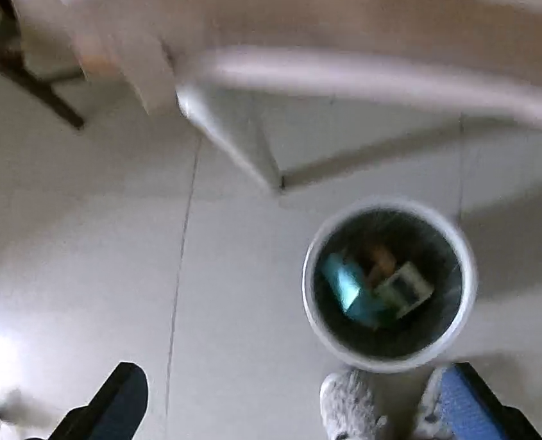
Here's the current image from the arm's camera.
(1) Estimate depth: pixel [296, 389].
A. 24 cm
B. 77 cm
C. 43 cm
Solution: B. 77 cm
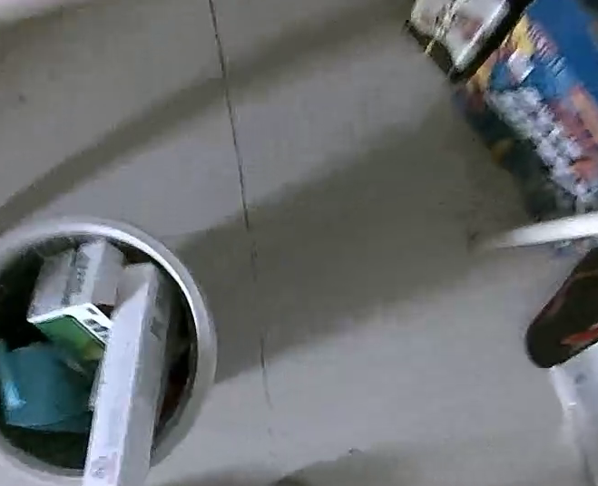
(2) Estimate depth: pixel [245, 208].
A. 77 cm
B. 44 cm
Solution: A. 77 cm
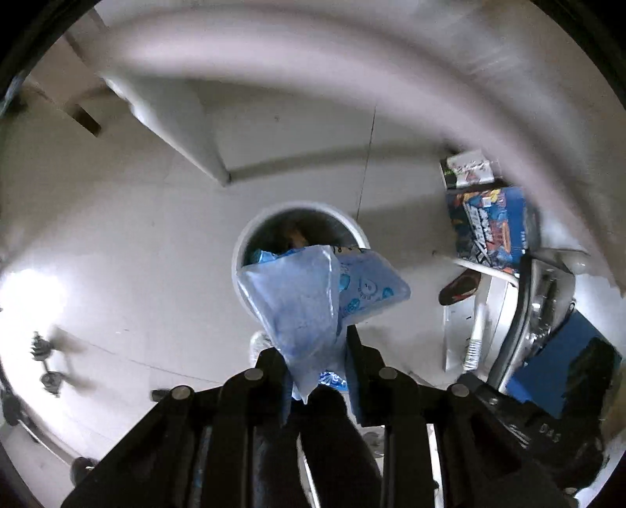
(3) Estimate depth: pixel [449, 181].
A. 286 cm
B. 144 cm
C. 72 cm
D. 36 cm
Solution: C. 72 cm
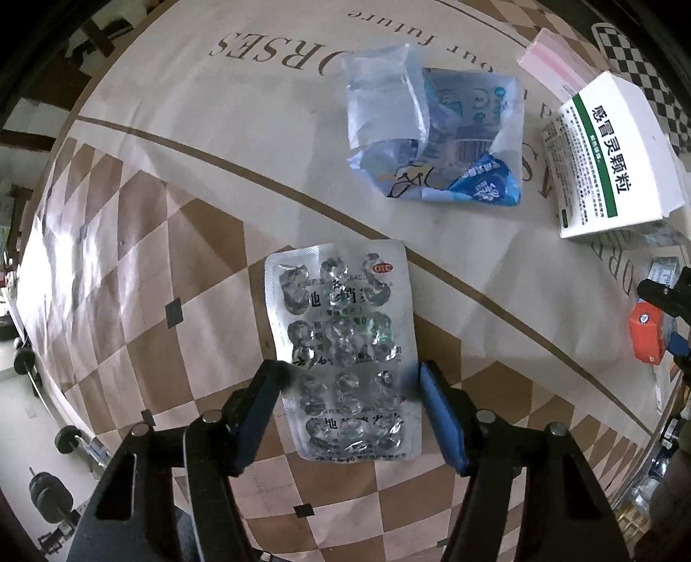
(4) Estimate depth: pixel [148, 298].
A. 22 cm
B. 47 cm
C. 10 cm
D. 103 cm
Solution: A. 22 cm
